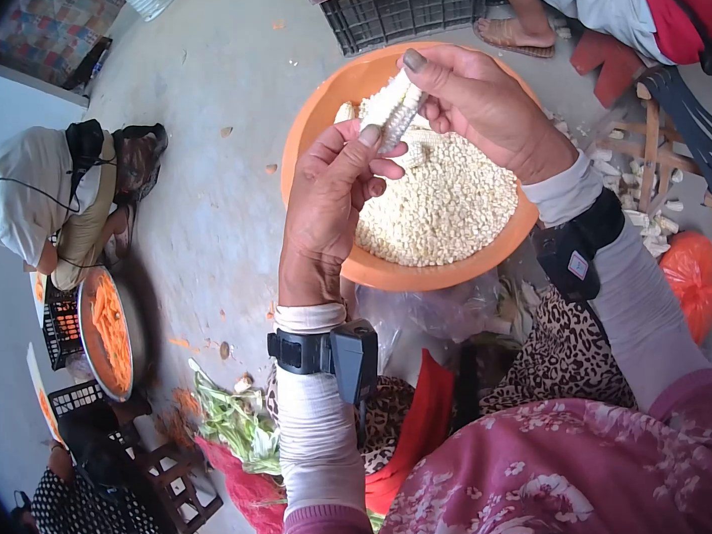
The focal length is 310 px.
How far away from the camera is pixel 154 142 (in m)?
0.96

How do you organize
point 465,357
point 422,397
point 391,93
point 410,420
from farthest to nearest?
point 465,357
point 422,397
point 410,420
point 391,93

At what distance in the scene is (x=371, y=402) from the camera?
37.5 cm

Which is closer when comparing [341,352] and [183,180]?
[341,352]

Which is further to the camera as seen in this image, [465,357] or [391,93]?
[465,357]

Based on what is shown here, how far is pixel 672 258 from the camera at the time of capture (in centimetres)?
46.7

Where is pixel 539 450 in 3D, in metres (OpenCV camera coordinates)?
(0.149, 0.162, 0.195)

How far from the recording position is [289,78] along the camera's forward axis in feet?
2.62

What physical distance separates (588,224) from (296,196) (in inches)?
8.82

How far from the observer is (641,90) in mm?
273

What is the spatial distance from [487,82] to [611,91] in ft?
2.38

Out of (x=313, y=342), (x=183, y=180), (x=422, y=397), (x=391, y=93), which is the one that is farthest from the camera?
(x=183, y=180)

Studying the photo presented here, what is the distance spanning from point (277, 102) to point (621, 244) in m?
0.91

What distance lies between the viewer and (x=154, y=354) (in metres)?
0.97

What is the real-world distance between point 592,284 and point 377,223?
463mm

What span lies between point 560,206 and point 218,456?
118.3 cm

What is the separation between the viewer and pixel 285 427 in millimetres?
256

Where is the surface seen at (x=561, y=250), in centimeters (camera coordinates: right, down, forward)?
(13.4, -1.1, 17.0)

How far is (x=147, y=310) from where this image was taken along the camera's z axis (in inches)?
38.29

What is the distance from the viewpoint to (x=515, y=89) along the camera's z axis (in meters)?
0.16

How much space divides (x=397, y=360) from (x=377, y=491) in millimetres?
417

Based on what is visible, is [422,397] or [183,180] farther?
[183,180]

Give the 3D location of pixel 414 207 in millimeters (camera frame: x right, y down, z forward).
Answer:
(111, -115, 580)
